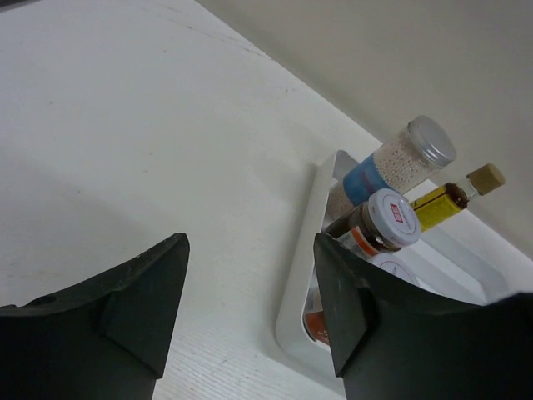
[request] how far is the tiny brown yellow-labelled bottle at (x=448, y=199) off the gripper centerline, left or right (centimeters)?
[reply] 22.9 centimeters right
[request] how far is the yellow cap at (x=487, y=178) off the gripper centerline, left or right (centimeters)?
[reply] 25.6 centimeters right
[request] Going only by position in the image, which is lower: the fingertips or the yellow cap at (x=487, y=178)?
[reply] the fingertips
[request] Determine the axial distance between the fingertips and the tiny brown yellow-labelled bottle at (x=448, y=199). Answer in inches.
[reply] 6.6 inches
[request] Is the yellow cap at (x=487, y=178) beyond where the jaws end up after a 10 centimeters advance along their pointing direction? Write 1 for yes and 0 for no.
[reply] 1
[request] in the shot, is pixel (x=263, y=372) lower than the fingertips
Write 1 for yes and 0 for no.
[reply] 1
